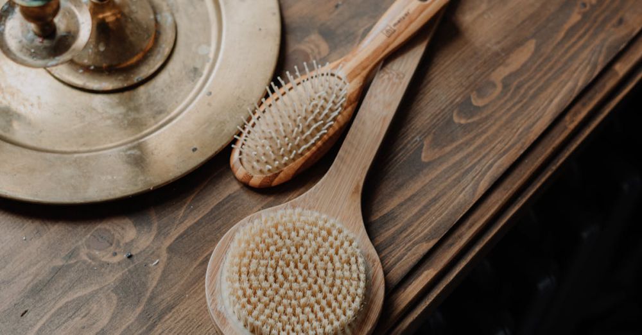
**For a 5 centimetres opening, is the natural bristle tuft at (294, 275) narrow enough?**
no

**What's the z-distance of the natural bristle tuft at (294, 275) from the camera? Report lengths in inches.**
20.7 inches or so.

